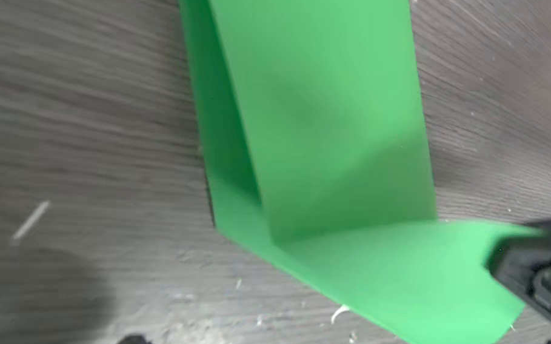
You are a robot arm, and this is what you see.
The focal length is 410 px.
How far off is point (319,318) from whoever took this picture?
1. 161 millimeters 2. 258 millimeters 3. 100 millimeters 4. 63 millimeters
1
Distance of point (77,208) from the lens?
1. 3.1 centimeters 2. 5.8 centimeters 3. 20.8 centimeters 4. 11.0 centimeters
4
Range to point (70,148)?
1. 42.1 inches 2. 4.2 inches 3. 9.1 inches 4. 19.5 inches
2
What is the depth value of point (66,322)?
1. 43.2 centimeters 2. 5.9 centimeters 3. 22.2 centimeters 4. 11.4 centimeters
4
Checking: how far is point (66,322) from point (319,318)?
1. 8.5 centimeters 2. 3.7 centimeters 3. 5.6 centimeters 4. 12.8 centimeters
1
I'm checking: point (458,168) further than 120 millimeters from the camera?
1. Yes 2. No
1
